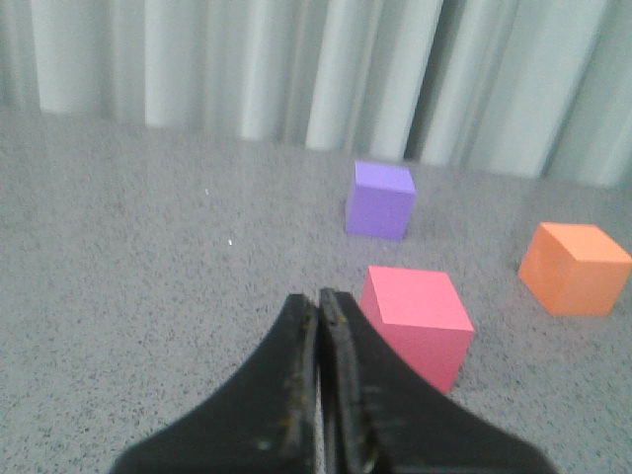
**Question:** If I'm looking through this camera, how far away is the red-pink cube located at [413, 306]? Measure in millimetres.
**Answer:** That's 318mm.

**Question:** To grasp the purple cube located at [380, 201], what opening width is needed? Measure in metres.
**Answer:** About 0.065m across.

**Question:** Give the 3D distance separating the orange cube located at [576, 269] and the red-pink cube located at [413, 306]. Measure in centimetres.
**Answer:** 18.2cm or so.

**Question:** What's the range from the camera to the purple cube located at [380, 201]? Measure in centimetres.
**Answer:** 48.5cm or so.

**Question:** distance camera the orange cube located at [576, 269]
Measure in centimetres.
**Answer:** Approximately 41.1cm.

